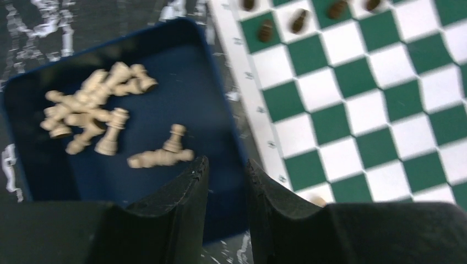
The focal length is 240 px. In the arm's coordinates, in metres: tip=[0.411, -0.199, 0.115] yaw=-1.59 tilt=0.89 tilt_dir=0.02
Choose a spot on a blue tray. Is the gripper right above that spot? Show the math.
Blue tray: at (86, 176)
Spot straight below the gripper: (231, 152)
Offset right in the image ≈ -0.156 m
Offset up in the image ≈ -0.027 m
Image right, in the arm's axes = (cos(yaw), sin(yaw)) = (cos(-1.59), sin(-1.59)) = (-0.019, -1.000)
Image up, in the arm's axes = (-sin(yaw), cos(yaw)) = (1.000, -0.019)
Move = offset right × image right + offset up × image up = -0.156 × (-0.019, -1.000) + (-0.027) × (1.000, -0.019) = (-0.024, 0.157) m
Target = tip + move = (0.411, -0.199) + (-0.024, 0.157) = (0.387, -0.042) m
Distance to move = √((-0.024)² + 0.157²) = 0.159 m
Lined up (within 0.02 m)? 0.159 ≥ 0.02, so no
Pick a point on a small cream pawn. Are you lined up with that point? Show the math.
Small cream pawn: at (93, 130)
Spot straight below the gripper: (231, 152)
Offset right in the image ≈ -0.138 m
Offset up in the image ≈ 0.022 m
Image right, in the arm's axes = (cos(yaw), sin(yaw)) = (cos(-1.59), sin(-1.59)) = (-0.019, -1.000)
Image up, in the arm's axes = (-sin(yaw), cos(yaw)) = (1.000, -0.019)
Move = offset right × image right + offset up × image up = -0.138 × (-0.019, -1.000) + 0.022 × (1.000, -0.019) = (0.025, 0.138) m
Target = tip + move = (0.411, -0.199) + (0.025, 0.138) = (0.436, -0.061) m
Distance to move = √(0.025² + 0.138²) = 0.140 m
Lined up (within 0.02 m)? 0.140 ≥ 0.02, so no
